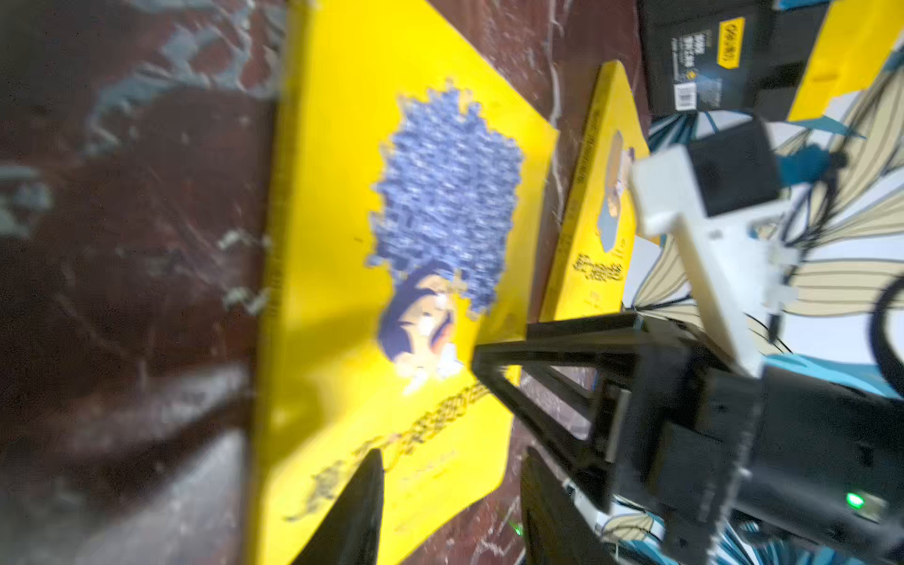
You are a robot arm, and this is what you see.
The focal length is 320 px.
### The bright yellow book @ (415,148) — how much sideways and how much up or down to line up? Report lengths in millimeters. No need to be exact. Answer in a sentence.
Pointing the fingers straight at the bright yellow book @ (415,148) calls for a shift of 13 millimetres left and 77 millimetres up.

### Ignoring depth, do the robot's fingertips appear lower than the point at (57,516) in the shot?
No.

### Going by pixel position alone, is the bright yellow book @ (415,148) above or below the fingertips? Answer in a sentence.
The bright yellow book @ (415,148) appears above the fingertips in the photo.

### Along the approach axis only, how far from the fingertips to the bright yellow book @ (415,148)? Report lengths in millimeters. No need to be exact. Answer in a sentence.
Along the tool axis, the bright yellow book @ (415,148) sits beyond the tool tip by 62 millimetres.

